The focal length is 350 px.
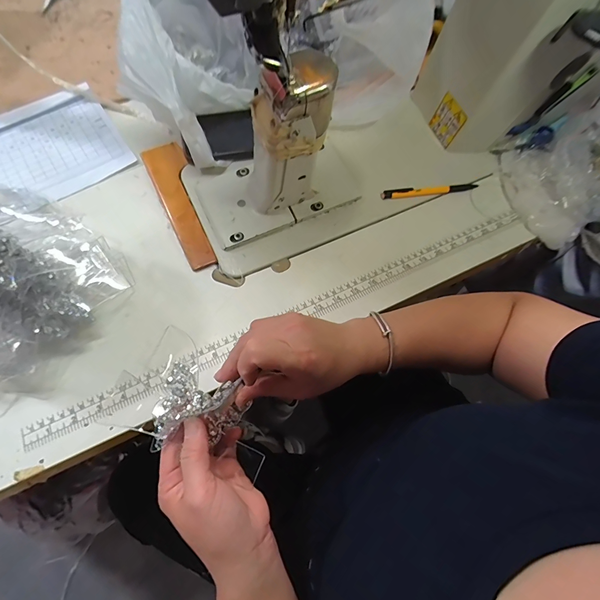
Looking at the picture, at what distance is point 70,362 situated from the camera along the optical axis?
14.84 inches

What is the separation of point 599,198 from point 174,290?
1.730 feet

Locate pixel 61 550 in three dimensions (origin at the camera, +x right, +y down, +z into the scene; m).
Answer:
(-0.616, 0.649, 0.895)

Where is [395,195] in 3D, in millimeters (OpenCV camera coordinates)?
(132, -144, 475)

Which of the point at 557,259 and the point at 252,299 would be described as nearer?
the point at 252,299

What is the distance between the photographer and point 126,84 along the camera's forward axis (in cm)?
40.4

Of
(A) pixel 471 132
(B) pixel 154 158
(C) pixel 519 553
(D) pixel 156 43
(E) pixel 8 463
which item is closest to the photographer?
(C) pixel 519 553

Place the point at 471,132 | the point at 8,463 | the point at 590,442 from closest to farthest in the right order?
the point at 590,442 → the point at 8,463 → the point at 471,132

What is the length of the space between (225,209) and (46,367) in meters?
0.27

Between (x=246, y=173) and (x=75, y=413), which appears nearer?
(x=75, y=413)

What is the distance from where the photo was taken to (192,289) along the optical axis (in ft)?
1.37

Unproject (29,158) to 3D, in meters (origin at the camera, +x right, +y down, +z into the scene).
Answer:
(-0.387, -0.203, 0.496)

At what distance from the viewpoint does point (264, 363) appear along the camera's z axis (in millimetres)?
256

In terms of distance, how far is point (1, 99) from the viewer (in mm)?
542

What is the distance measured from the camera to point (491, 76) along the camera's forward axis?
0.45 metres

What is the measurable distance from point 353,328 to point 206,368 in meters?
0.17

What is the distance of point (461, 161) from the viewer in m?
0.52

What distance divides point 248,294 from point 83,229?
0.751 ft

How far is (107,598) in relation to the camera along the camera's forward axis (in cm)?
87.8

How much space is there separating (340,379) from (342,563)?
0.14 meters

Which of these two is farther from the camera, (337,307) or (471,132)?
(471,132)

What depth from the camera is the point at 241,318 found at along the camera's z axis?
0.41 m

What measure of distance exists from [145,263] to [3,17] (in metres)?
0.64
